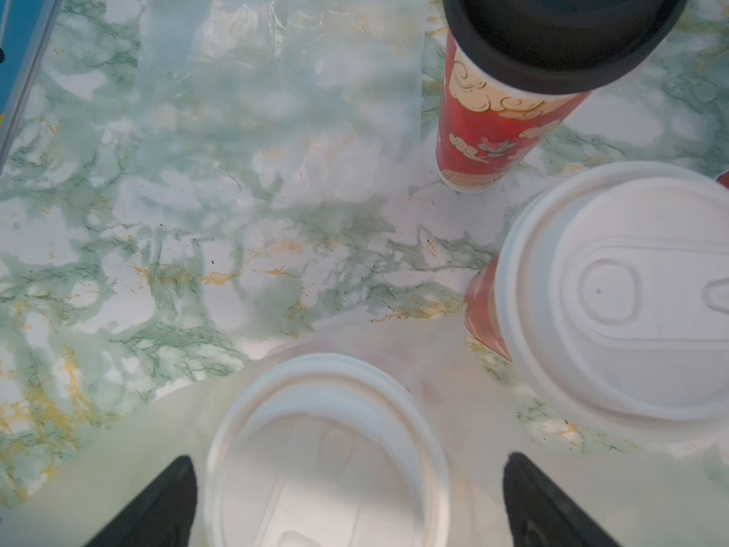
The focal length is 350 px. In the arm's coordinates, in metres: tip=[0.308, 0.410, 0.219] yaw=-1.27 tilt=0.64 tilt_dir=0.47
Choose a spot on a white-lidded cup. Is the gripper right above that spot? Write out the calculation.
White-lidded cup: at (323, 517)
Spot straight below the gripper: (348, 452)
Gap right in the picture ≈ -0.008 m
Gap up in the picture ≈ -0.019 m
Picture right, in the arm's axes = (cos(yaw), sin(yaw)) = (cos(-1.27), sin(-1.27)) = (0.296, -0.955)
Picture up, in the arm's axes = (-sin(yaw), cos(yaw)) = (0.955, 0.296)
Move = gap right × picture right + gap up × picture up = -0.008 × (0.296, -0.955) + (-0.019) × (0.955, 0.296) = (-0.021, 0.002) m
Goal = tip + move = (0.308, 0.410) + (-0.021, 0.002) = (0.287, 0.412) m
Length of the move = √((-0.021)² + 0.002²) = 0.021 m
Lined up (within 0.02 m)? 0.021 ≥ 0.02, so no
